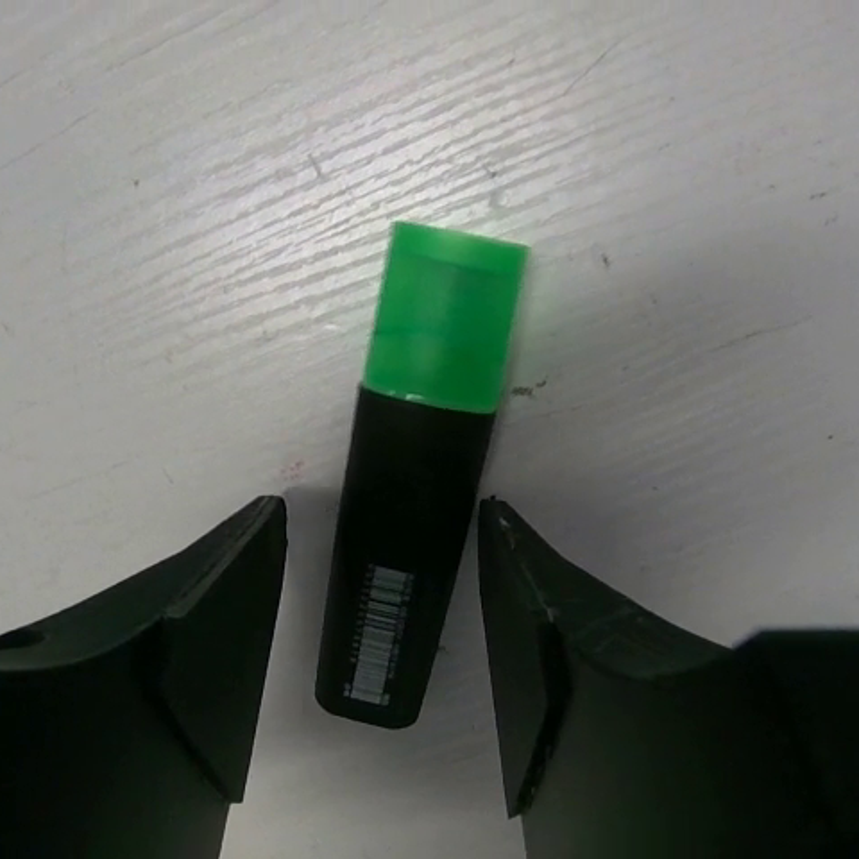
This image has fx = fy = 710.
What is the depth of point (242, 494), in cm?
15.6
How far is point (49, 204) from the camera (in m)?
0.147
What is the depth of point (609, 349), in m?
0.142
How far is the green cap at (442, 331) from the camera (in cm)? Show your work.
Real span ≈ 3.2 cm
Edges: (429, 403), (461, 232)
Span in pixels = √((461 − 429)² + (403 − 232)²) = 174 px
Depth = focal length × real span ÷ span in pixels = 710 × 3.2 ÷ 174 = 13.1 cm
